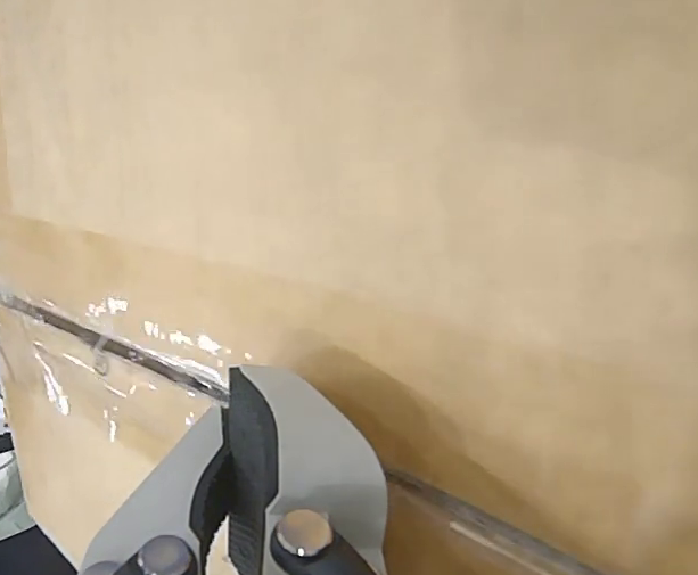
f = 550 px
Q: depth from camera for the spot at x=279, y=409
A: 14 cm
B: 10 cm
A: B
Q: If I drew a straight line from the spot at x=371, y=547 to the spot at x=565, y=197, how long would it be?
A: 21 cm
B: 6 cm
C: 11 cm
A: B
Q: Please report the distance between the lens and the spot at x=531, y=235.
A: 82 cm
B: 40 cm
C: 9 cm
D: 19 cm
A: C
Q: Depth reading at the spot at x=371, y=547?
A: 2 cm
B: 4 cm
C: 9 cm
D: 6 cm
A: C
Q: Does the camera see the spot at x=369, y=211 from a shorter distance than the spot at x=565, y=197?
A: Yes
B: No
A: B
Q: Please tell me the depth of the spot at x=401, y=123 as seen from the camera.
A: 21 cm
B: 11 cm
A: B
